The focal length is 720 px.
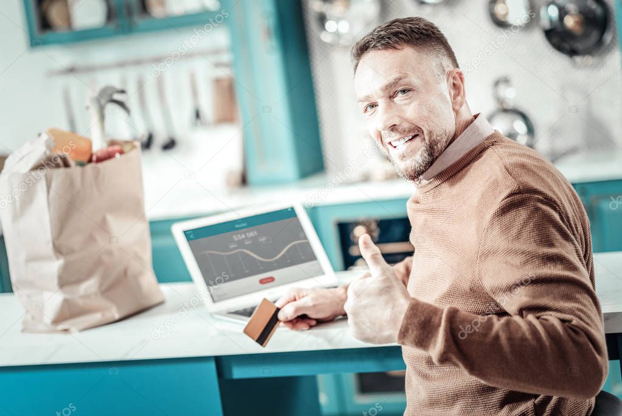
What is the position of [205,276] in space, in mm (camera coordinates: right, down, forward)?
(-226, 148, 1538)

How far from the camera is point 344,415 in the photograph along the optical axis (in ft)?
9.55

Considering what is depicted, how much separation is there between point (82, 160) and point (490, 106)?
216 centimetres

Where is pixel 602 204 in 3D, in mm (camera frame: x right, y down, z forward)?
(1048, -13, 2574)

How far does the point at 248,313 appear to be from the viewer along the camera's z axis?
148 centimetres

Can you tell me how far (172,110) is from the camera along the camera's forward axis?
3.72 m

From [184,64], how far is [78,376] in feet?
7.98

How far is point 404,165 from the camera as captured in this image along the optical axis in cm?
122

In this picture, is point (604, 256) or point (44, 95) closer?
point (604, 256)

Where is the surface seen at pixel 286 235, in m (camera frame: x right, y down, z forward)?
(-0.06, 0.06, 1.60)

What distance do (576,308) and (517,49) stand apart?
2419mm

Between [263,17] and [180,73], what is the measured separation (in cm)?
73

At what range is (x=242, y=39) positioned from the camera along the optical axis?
3.15 metres

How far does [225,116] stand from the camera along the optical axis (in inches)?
141

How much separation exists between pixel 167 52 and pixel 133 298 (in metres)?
2.32

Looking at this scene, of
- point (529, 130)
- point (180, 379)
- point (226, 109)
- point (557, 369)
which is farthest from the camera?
point (226, 109)

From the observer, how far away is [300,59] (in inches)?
131

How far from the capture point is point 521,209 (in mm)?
978

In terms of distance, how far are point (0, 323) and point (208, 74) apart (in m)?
2.15

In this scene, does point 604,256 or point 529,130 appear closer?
point 604,256

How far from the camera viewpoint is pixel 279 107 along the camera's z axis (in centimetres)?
317

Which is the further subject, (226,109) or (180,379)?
(226,109)

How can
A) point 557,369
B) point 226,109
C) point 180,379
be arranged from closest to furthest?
point 557,369
point 180,379
point 226,109
